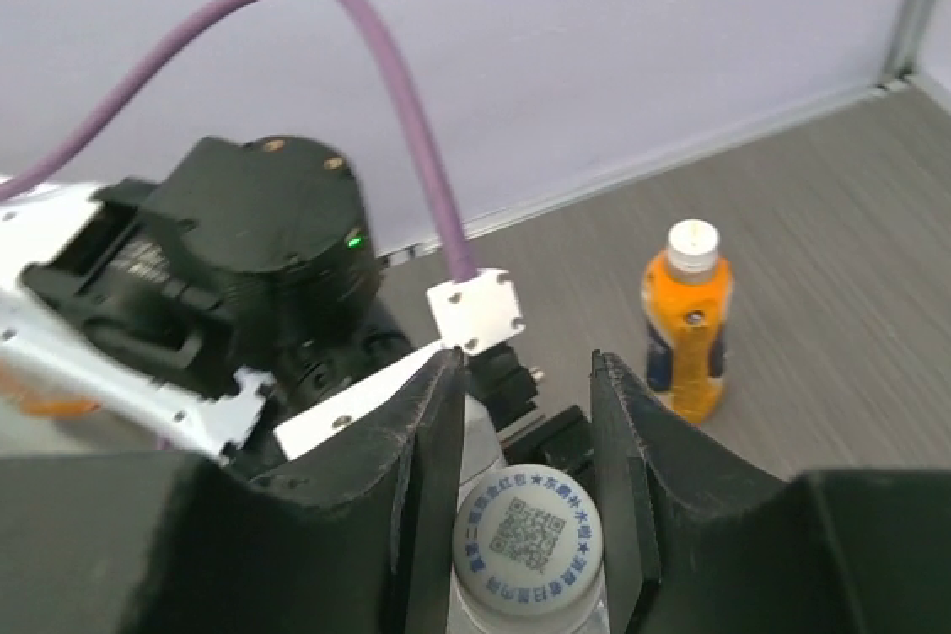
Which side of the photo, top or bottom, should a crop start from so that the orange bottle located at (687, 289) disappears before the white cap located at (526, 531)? top
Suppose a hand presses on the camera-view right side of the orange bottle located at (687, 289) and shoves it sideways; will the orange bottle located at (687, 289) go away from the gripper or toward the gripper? toward the gripper
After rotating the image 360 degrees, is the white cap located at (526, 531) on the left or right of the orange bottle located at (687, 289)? left
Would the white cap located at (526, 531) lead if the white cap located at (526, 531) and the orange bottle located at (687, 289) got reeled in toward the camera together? yes
